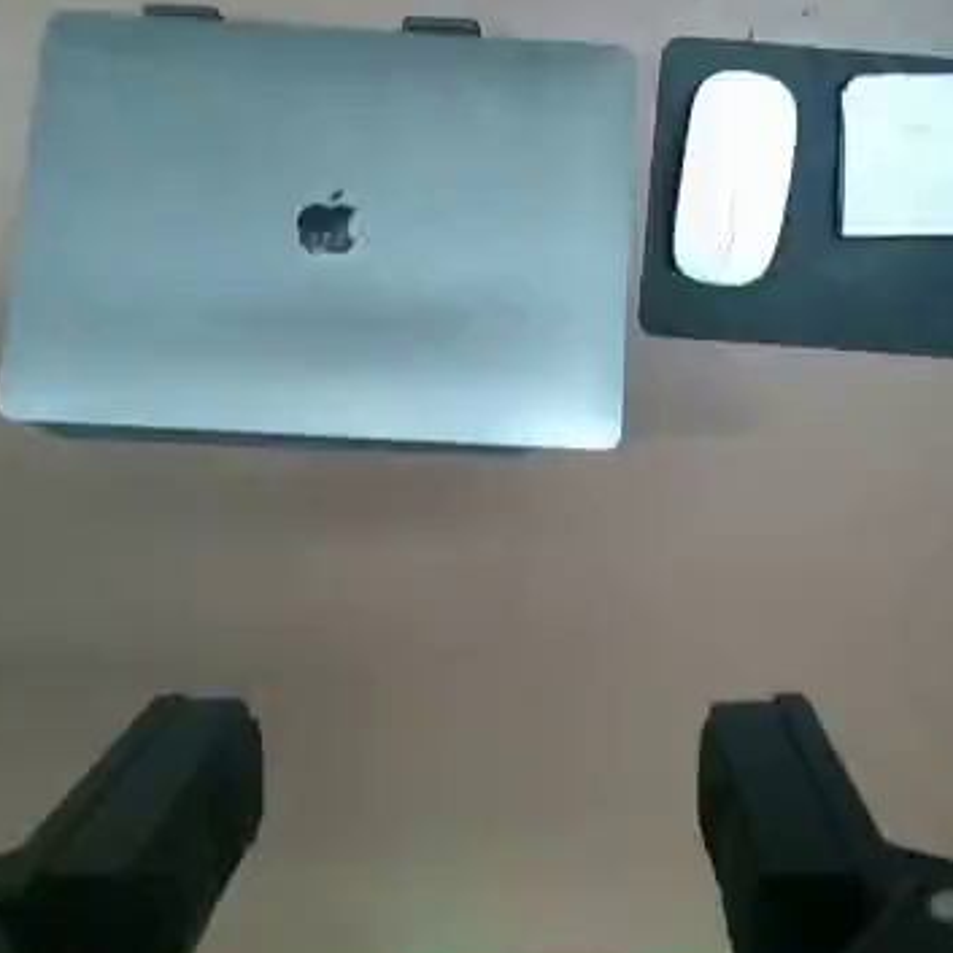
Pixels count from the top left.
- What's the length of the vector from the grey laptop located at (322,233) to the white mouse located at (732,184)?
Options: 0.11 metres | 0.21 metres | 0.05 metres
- 0.21 metres
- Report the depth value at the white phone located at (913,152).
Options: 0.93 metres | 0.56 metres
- 0.56 metres
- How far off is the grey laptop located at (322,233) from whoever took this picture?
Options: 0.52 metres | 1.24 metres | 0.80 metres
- 0.52 metres
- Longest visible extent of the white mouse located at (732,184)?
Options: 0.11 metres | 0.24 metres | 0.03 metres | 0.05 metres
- 0.11 metres
